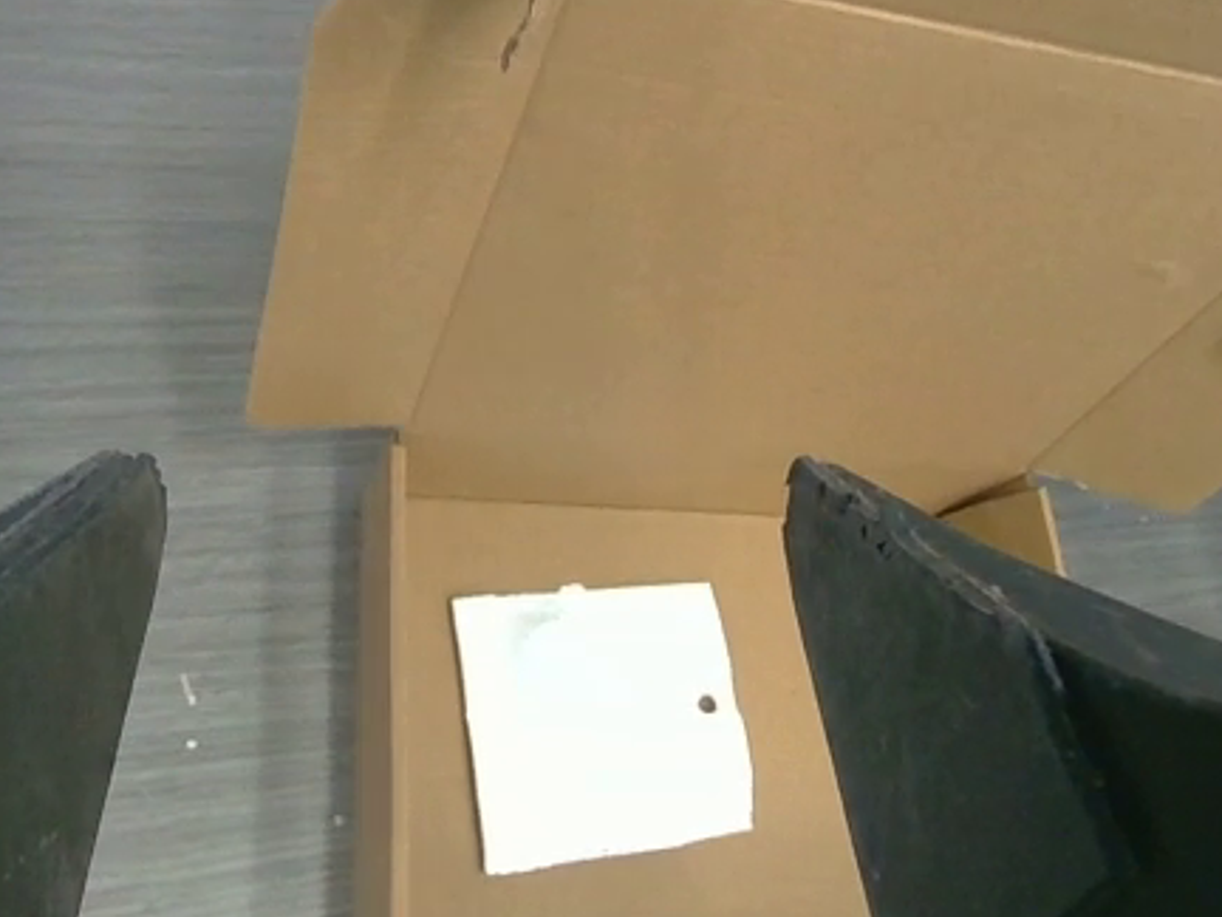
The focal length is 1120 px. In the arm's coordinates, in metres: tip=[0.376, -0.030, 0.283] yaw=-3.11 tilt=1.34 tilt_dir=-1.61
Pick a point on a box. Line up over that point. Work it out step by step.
Box: pixel (906, 125)
Going straight down, the gripper lands at: (274, 724)
Offset right in the image ≈ 0.127 m
Offset up in the image ≈ 0.121 m
Image right, in the arm's axes = (cos(yaw), sin(yaw)) = (cos(-3.11), sin(-3.11)) = (-1.000, -0.032)
Image up, in the arm's axes = (-sin(yaw), cos(yaw)) = (0.032, -1.000)
Move = offset right · image right + offset up · image up = 0.127 · (-1.000, -0.032) + 0.121 · (0.032, -1.000) = (-0.123, -0.125) m
Target = tip + move = (0.376, -0.030) + (-0.123, -0.125) = (0.253, -0.155) m
Length of the move = √((-0.123)² + (-0.125)²) = 0.175 m
Already lined up (within 0.02 m)? 0.175 ≥ 0.02, so no
